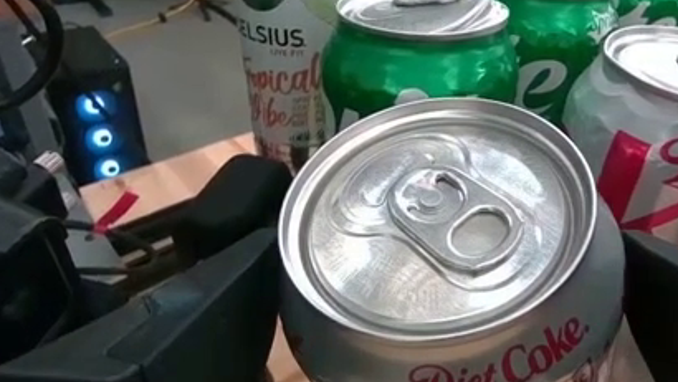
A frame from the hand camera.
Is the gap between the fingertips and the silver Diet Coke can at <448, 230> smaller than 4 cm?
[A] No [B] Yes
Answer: [B]
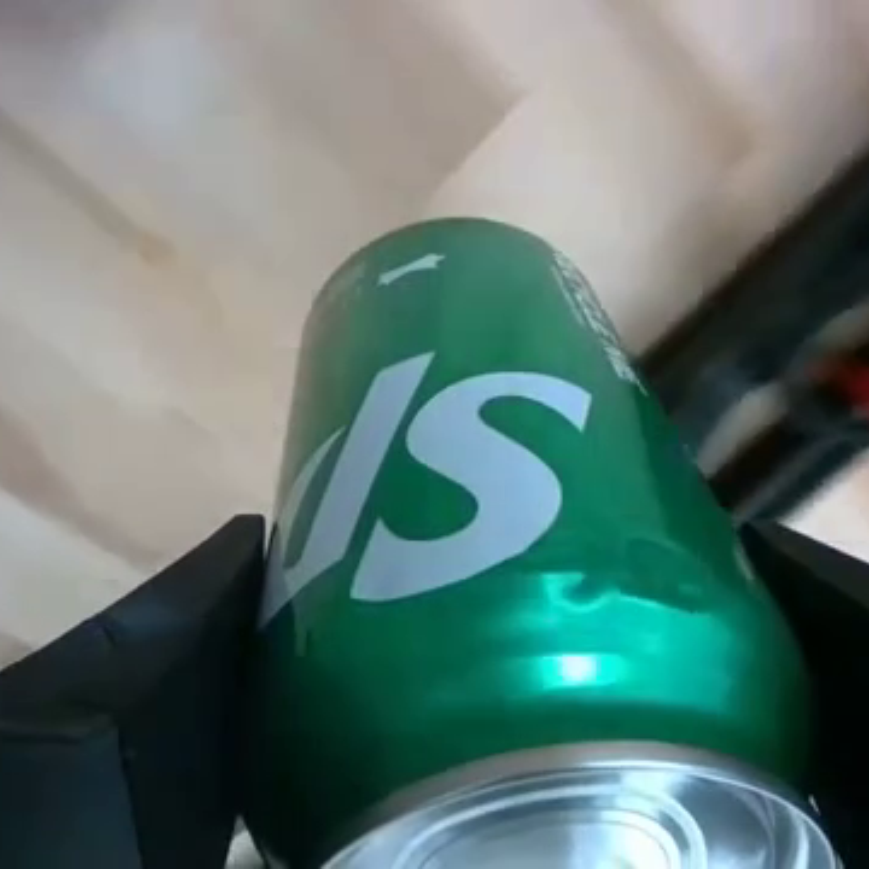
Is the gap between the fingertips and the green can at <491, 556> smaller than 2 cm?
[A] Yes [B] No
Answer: [B]
